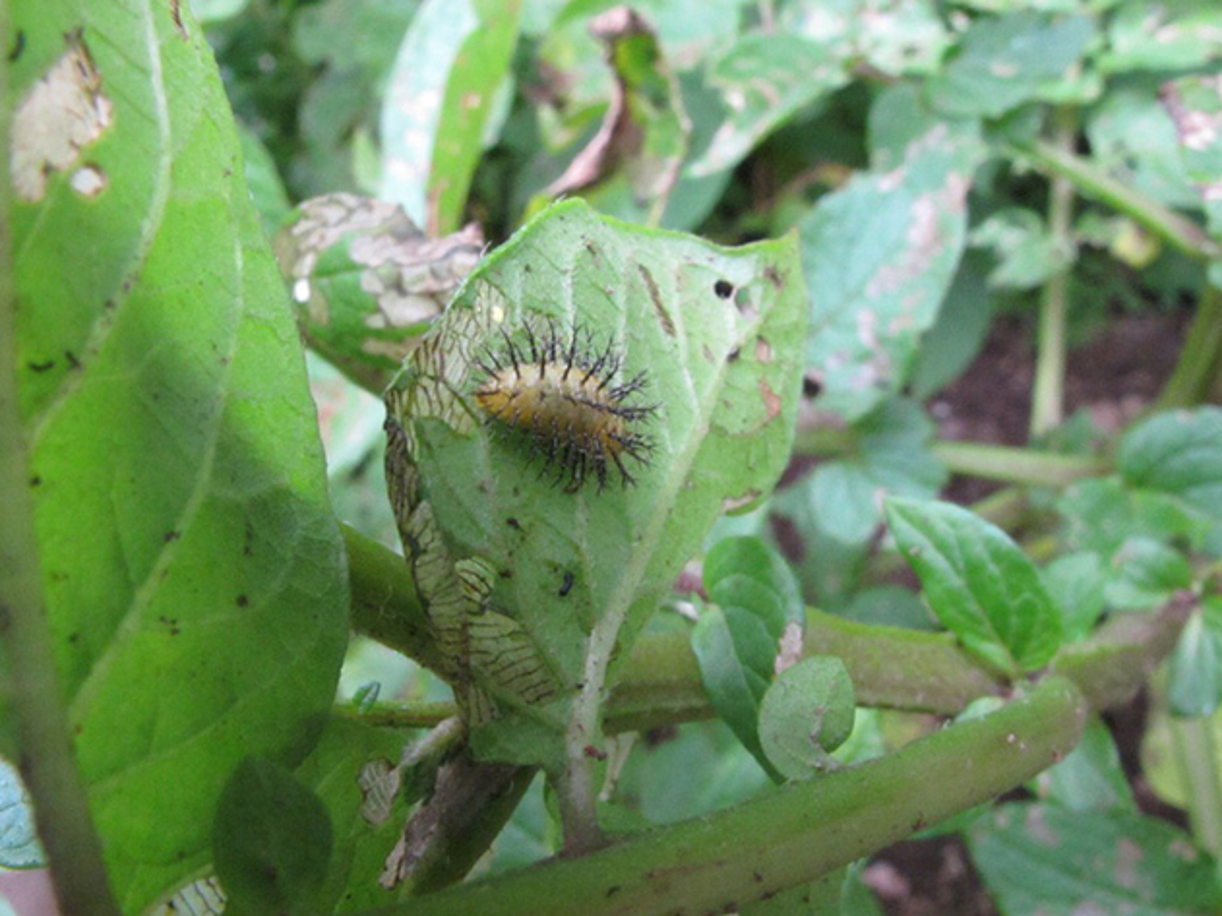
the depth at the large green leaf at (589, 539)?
6.6 cm
